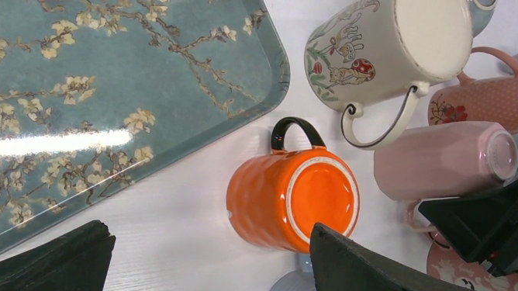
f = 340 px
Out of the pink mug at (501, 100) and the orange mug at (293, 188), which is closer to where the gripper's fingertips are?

The orange mug.

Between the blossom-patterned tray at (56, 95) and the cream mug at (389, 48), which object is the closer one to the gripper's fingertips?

The blossom-patterned tray.

